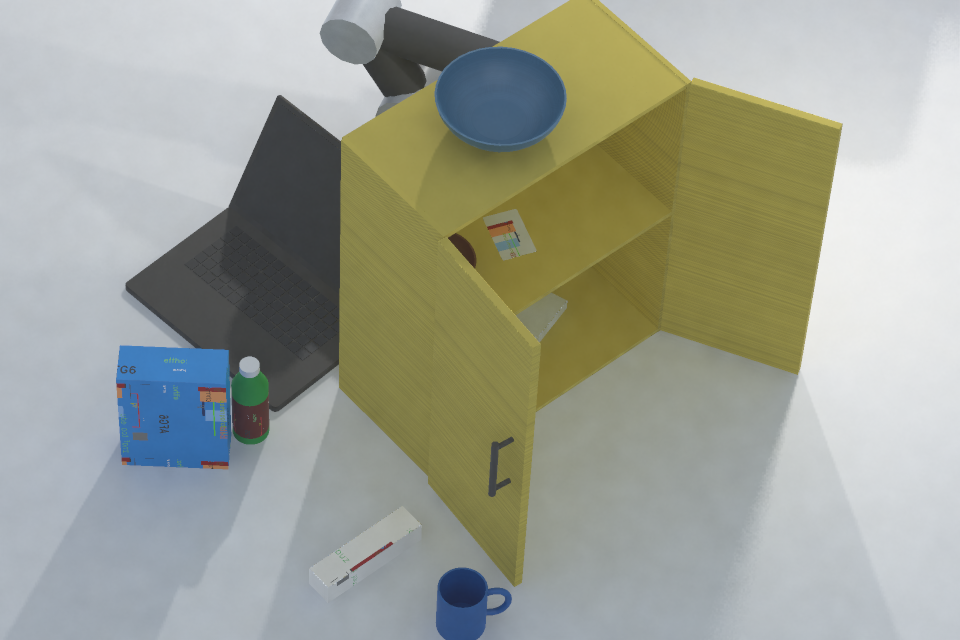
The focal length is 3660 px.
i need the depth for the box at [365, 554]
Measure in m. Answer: Approx. 5.33 m
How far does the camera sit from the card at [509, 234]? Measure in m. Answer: Approx. 5.38 m
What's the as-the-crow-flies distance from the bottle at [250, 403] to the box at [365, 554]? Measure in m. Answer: Approx. 0.29 m
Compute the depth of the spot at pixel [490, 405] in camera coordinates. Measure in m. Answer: Approx. 5.11 m
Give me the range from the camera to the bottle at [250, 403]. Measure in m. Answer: Approx. 5.41 m
